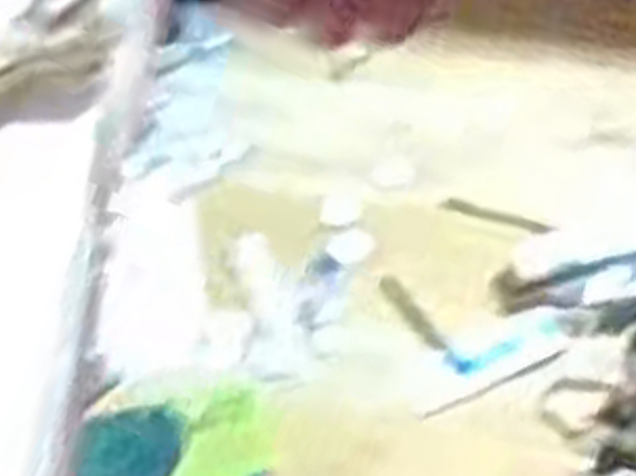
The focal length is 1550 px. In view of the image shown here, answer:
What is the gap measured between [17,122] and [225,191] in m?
0.24

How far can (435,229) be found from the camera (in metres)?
0.69

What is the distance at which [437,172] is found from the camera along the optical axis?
70.5 centimetres

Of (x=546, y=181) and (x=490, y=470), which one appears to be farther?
(x=546, y=181)

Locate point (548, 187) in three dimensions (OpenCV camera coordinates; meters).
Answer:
(0.104, -0.023, 0.699)

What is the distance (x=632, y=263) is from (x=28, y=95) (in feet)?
1.04

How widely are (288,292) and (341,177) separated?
6.7cm

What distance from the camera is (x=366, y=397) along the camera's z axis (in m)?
0.65

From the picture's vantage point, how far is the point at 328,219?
69.3 centimetres

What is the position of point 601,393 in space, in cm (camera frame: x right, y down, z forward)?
(12.0, 6.6, 64.7)

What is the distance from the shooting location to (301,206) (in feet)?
2.28

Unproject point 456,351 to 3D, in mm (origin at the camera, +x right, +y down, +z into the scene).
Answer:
(59, 48, 657)

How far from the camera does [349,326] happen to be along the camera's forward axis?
26.12 inches

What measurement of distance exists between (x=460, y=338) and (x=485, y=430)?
1.67 inches

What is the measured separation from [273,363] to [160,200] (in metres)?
0.09

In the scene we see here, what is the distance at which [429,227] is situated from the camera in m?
0.69

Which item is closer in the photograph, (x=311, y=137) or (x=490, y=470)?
(x=490, y=470)

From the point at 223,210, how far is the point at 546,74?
0.556 ft

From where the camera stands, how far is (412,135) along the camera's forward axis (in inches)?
28.16

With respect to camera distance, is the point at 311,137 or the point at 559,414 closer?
the point at 559,414

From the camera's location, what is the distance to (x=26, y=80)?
1.446 ft
